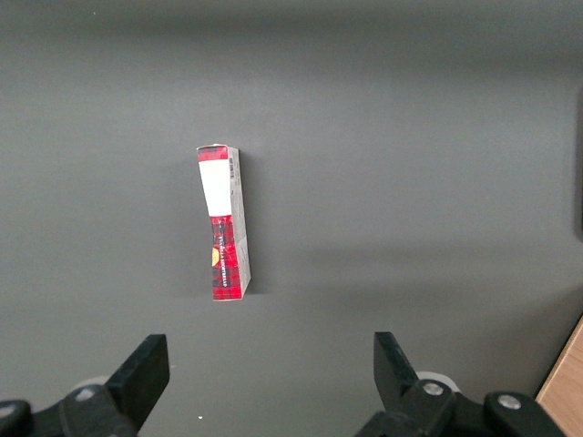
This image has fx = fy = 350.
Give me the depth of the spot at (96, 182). About 54.1 centimeters.
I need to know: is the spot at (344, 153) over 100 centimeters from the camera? No.
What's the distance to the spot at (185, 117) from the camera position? About 52.5 centimeters.
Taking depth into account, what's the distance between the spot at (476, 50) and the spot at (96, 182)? About 60.1 centimeters.
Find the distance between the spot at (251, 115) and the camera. About 52.5 centimeters.
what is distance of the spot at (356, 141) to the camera About 53.2 centimeters.
